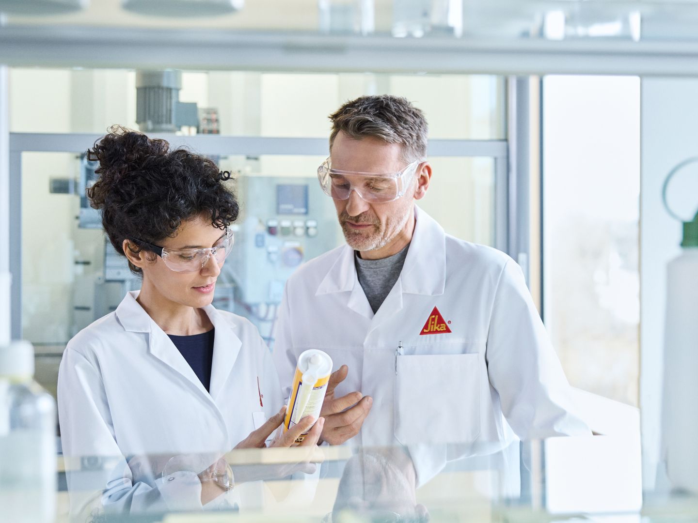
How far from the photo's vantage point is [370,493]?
2.75ft

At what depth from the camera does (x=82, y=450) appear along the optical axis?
1259mm

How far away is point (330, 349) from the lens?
1822 mm

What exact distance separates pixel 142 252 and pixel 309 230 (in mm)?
2179

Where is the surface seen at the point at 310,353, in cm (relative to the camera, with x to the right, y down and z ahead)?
(-7, 16, 128)

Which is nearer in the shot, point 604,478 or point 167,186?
point 604,478

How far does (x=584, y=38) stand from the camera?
0.67m

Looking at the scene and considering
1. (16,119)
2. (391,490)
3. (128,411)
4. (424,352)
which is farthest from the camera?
(16,119)

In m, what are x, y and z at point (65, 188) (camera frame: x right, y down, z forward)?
(-1.30, -0.34, 3.42)

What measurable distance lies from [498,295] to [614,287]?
211 centimetres

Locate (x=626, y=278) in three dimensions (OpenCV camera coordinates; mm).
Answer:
(1308, 79, 3533)

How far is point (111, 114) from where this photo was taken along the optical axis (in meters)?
3.48

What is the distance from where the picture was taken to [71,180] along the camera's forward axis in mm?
3421

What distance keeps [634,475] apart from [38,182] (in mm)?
3113

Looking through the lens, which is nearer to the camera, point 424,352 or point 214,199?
point 214,199

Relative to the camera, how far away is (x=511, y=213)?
12.4ft

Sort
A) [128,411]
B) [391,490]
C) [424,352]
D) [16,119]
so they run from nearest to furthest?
[391,490] → [128,411] → [424,352] → [16,119]

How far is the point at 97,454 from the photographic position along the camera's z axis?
3.95ft

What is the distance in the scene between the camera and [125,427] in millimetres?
1368

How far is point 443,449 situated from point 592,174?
9.64 feet

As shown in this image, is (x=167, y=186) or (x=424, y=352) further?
(x=424, y=352)

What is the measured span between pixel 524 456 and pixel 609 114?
8.88 ft

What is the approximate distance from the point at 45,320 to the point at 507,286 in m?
2.43
